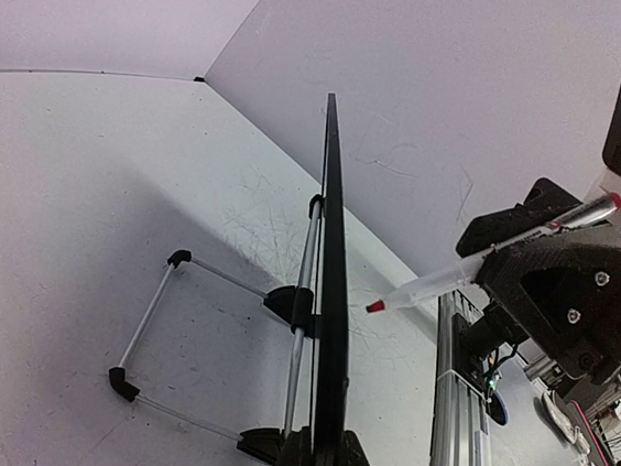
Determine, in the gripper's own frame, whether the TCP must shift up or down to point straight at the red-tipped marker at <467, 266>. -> up
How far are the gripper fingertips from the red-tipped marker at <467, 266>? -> about 7.3 centimetres
